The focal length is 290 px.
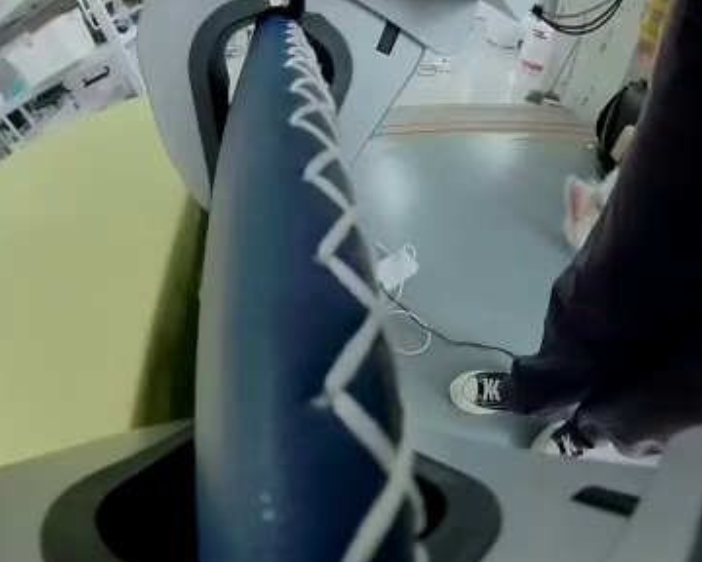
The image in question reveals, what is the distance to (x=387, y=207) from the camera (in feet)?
3.899

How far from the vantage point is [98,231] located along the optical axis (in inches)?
6.80

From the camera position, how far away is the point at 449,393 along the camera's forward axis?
0.831 m

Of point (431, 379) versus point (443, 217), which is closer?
point (431, 379)

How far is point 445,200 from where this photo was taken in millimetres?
1199

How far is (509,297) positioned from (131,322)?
3.479 ft

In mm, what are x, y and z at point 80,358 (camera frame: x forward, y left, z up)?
(120, 150, -48)

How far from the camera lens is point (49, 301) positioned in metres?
0.139

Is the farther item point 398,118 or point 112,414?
point 398,118

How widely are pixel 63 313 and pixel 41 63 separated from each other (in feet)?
5.048

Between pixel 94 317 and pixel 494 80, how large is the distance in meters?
2.996

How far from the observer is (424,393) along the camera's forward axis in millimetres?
830

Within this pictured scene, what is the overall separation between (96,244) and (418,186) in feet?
4.075

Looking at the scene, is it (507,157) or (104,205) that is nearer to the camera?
(104,205)

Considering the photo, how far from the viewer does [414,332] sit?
918 mm

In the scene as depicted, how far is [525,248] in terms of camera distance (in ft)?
3.499

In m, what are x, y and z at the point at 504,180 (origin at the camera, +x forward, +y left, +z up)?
(1.250, -0.683, 0.424)
